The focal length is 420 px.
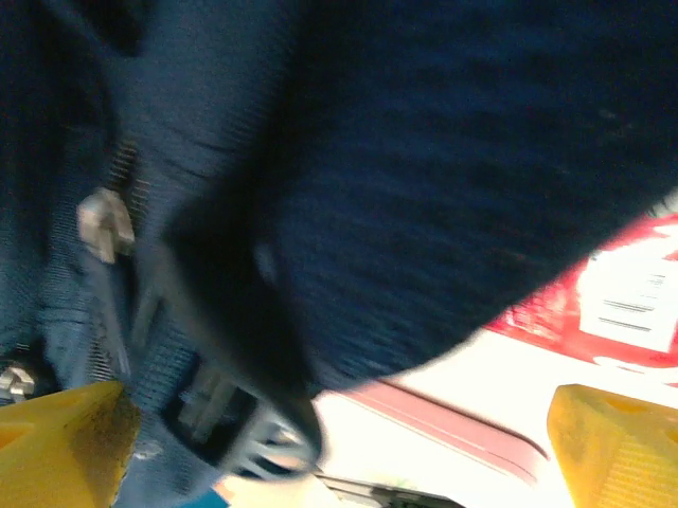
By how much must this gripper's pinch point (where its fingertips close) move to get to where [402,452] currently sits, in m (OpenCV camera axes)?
(0.059, 0.150, 0.290)

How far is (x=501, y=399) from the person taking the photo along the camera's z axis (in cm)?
24.8

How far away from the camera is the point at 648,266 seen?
0.450ft

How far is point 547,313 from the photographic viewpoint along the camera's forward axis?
0.174 m

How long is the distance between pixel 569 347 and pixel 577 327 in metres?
0.014

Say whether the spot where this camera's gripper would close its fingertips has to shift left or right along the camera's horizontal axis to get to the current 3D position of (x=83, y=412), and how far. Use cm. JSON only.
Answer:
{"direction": "left", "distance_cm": 4.8}

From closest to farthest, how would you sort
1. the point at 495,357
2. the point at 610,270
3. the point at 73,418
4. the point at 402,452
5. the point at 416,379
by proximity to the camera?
the point at 73,418 < the point at 610,270 < the point at 495,357 < the point at 416,379 < the point at 402,452

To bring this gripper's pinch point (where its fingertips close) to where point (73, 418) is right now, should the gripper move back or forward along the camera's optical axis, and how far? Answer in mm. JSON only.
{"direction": "back", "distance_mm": 20}

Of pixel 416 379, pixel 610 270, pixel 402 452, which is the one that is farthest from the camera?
pixel 402 452

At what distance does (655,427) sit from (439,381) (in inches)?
8.51

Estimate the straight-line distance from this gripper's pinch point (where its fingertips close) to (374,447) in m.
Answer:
0.374

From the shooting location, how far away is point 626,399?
3.24 inches

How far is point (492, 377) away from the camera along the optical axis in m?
0.239

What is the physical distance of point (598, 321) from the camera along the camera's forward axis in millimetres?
162

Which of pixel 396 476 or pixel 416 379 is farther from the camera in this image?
pixel 396 476

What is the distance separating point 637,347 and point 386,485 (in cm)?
43.7

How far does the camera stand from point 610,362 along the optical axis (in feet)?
0.571

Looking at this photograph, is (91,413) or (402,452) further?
(402,452)

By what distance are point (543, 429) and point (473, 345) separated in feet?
0.221

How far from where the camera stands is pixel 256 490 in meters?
0.690

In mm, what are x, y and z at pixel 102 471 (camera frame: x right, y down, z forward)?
(-46, 43, 81)

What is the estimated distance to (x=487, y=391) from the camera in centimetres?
25.0

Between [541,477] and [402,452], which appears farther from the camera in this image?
[402,452]

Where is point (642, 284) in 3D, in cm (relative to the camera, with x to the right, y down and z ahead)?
(10.5, 1.0, 14.2)

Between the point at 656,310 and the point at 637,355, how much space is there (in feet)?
0.089

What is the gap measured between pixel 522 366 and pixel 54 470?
8.18 inches

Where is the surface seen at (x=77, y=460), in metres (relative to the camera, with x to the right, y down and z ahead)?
(-0.047, 0.037, 0.074)
